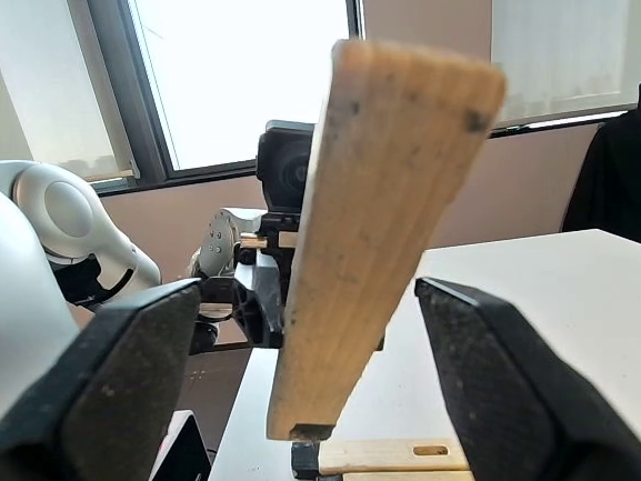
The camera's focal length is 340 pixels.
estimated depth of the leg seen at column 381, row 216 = 3.4 in
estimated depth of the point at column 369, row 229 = 3.5 in
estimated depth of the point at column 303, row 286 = 4.0 in
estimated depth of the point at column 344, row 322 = 4.2 in
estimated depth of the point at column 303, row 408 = 5.2 in
